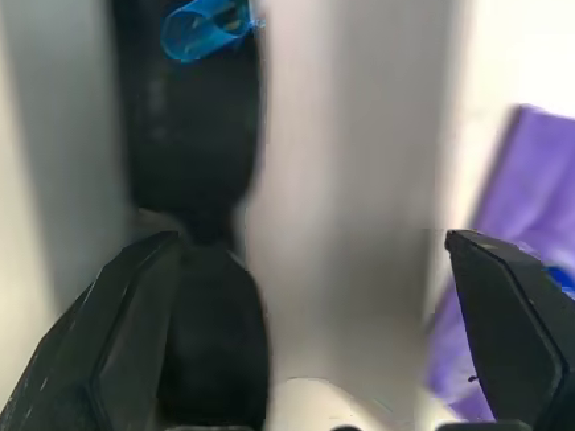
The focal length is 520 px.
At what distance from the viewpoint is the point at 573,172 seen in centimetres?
17.2

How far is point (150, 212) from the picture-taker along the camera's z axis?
0.422 feet

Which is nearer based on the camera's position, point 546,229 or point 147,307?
point 147,307

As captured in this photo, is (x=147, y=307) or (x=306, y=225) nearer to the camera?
(x=147, y=307)

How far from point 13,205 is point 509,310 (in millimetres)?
119

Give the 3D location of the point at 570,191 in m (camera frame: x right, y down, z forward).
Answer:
(0.091, -0.008, 0.172)

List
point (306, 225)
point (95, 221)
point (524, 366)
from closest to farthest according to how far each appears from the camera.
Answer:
point (524, 366)
point (95, 221)
point (306, 225)

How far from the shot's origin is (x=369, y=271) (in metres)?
0.190

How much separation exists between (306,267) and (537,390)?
101 mm

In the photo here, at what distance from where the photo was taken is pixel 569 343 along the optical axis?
83 millimetres

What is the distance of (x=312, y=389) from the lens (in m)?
0.201

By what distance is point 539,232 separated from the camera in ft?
0.588

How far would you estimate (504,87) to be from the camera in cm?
19.4

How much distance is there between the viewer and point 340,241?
18.2 cm

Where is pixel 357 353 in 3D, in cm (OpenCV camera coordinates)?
(2.7, 5.3, 20.2)

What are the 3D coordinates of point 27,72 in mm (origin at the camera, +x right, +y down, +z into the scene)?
(-54, -30, 104)

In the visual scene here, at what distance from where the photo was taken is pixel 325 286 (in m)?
0.185

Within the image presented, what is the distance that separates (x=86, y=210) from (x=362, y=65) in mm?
94

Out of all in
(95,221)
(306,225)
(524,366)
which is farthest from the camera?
(306,225)

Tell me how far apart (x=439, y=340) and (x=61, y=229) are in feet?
0.501

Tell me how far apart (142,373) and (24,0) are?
0.076 meters

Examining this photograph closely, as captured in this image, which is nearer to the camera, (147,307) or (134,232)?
(147,307)
